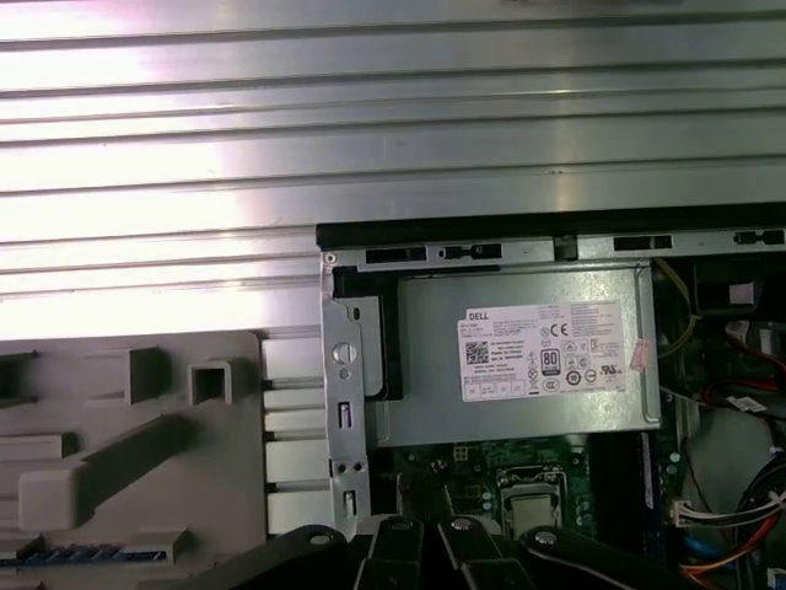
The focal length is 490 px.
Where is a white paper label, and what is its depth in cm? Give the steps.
Location: (522, 350)
Edges: (459, 356), (622, 345)
Apparent span = √((622 − 459)² + (356 − 345)²) = 163 px
Physical span ≈ 7.7 cm
Depth = focal length × physical span ÷ apparent span = 490 × 7.7 ÷ 163 = 23.1 cm
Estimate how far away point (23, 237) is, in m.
0.378
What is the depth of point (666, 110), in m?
0.393
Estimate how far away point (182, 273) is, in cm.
37.8
